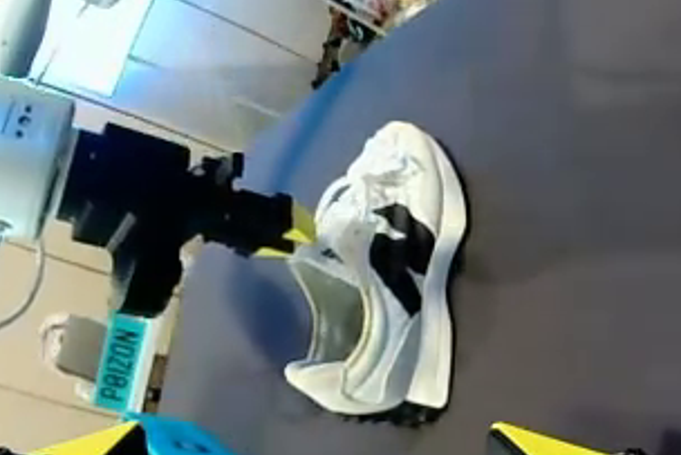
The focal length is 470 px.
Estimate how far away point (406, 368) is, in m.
0.357
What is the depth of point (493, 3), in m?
0.451
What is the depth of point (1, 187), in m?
0.220
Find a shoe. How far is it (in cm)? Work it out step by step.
Pixel: (375, 270)
Opposite edges: (289, 260), (448, 276)
Apparent size = √((448 - 289)² + (276 - 260)²) = 160 px
Actual size ≈ 13.3 cm
Depth = focal length · actual size / apparent size = 470 · 13.3 / 160 = 39.1 cm
